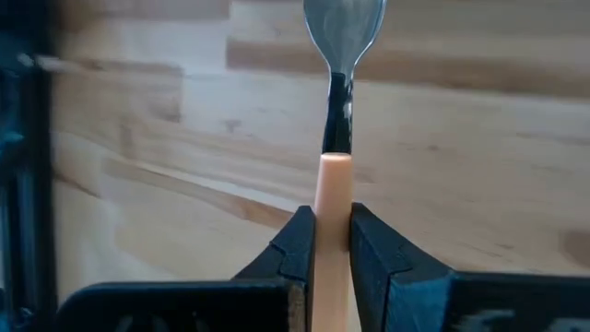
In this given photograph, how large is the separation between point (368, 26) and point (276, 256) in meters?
0.075

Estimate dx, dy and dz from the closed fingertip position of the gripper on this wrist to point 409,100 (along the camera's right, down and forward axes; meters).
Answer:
(0.050, -0.055, 0.056)

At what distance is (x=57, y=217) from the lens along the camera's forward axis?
1.105 ft

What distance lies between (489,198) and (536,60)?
0.228 ft

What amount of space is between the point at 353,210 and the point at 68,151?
1.107 ft

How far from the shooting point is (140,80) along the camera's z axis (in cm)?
25.2

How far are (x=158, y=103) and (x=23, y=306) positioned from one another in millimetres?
319

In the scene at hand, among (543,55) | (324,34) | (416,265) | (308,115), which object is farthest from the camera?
(308,115)

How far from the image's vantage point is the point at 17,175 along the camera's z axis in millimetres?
312

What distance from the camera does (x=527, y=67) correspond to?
14.1 cm

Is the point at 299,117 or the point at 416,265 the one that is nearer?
the point at 416,265

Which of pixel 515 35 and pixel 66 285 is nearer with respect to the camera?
pixel 515 35

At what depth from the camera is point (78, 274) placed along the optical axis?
0.333 m

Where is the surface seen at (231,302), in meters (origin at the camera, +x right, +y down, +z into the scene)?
(-0.008, 0.016, 0.035)

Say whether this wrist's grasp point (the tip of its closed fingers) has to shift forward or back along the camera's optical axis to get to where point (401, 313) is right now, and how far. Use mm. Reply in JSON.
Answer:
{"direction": "back", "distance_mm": 51}

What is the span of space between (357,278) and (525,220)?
116 millimetres

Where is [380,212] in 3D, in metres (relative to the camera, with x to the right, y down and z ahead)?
(0.048, 0.027, 0.180)

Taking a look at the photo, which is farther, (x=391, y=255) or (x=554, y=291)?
(x=391, y=255)

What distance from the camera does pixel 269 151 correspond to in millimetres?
207

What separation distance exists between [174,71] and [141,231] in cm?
15.0

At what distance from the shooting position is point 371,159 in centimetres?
17.8

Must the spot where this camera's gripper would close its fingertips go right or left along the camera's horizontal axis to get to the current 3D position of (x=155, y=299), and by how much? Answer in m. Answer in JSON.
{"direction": "left", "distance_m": 0.028}

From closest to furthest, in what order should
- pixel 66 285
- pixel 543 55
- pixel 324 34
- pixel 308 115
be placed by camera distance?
pixel 324 34
pixel 543 55
pixel 308 115
pixel 66 285

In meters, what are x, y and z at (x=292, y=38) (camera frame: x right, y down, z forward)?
(-0.005, -0.081, 0.189)

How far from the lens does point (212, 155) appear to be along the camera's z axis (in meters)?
0.229

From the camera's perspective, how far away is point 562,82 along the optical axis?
136 millimetres

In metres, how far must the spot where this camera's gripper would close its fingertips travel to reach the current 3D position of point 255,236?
0.125
